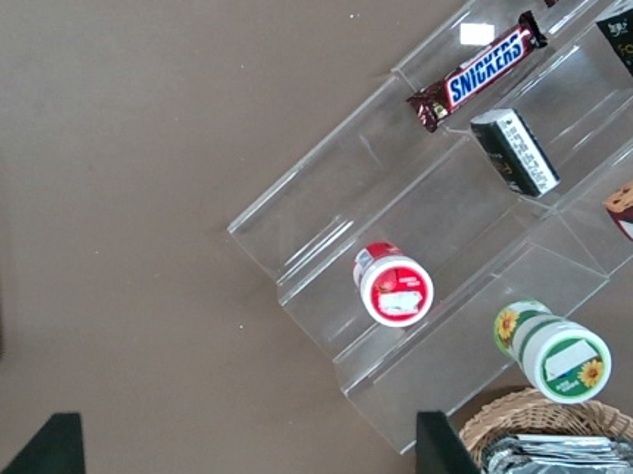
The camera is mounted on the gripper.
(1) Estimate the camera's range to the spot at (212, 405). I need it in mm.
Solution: 647 mm
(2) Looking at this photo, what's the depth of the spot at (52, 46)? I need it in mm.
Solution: 572 mm
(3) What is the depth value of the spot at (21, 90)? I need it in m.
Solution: 0.580 m
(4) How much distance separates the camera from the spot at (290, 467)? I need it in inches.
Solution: 26.1 in
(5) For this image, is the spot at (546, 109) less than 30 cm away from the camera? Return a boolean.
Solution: false
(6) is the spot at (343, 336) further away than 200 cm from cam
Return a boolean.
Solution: false
